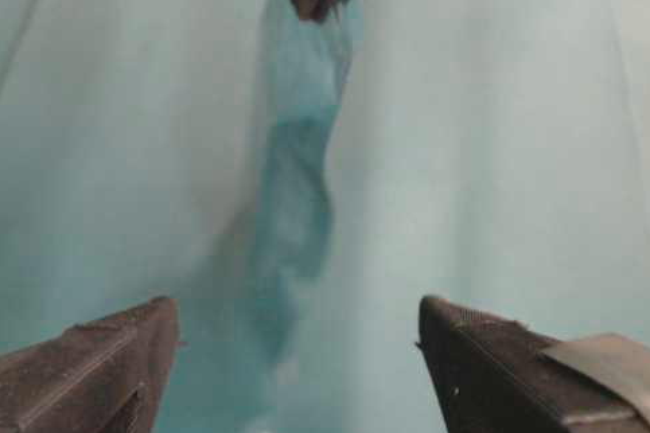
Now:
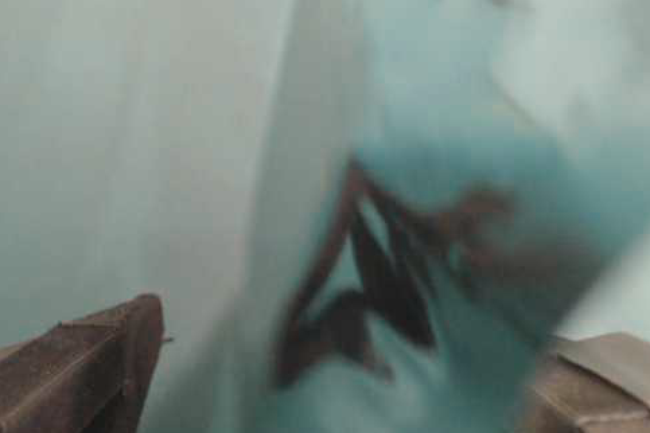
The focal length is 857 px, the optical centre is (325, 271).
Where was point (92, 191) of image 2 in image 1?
[181, 175]
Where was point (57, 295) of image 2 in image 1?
[166, 226]
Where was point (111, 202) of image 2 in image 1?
[191, 181]
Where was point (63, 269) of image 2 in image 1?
[169, 213]
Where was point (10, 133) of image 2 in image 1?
[139, 145]
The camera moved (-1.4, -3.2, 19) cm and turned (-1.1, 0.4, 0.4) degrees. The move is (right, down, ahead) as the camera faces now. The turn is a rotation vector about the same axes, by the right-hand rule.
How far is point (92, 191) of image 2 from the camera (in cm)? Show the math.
Match in image 1: (181, 175)
Lens distortion: small
Without the rotation = (181, 175) rotated by (1.1, -0.4, -0.4) degrees = (174, 159)
Disparity in x = 174 - 92 = 82 px
Pixels from centre = 174 - 325 = -151 px
Depth = (focal length · move right - pixels from centre · move ahead) / disparity = (857 · (-1.4) - (-151) · 19) / 82 = (-1199.8 - (-2869)) / 82 = 1669.2 / 82 = 20.4 cm
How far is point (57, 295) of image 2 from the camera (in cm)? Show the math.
Match in image 1: (166, 226)
Lens distortion: small
Without the rotation = (166, 226) rotated by (1.1, -0.4, -0.4) degrees = (159, 211)
Disparity in x = 159 - 57 = 102 px
Pixels from centre = 159 - 325 = -166 px
Depth = (focal length · move right - pixels from centre · move ahead) / disparity = (857 · (-1.4) - (-166) · 19) / 102 = (-1199.8 - (-3154)) / 102 = 1954.2 / 102 = 19.2 cm
